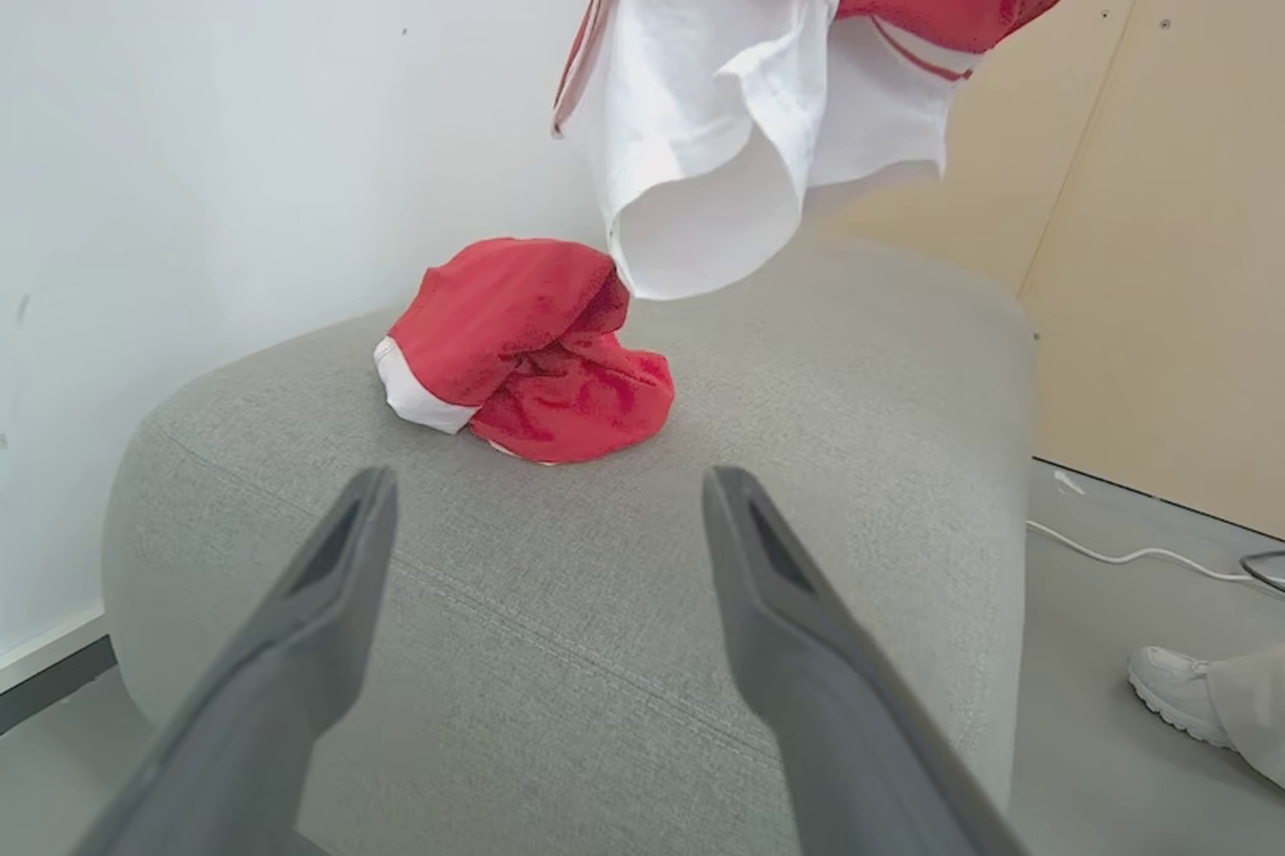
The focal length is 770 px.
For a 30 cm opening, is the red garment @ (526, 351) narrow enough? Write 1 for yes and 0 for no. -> 1
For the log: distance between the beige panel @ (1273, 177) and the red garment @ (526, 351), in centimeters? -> 138.1
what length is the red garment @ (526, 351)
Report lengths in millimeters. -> 178
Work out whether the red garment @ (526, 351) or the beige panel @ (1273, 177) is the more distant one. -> beige panel
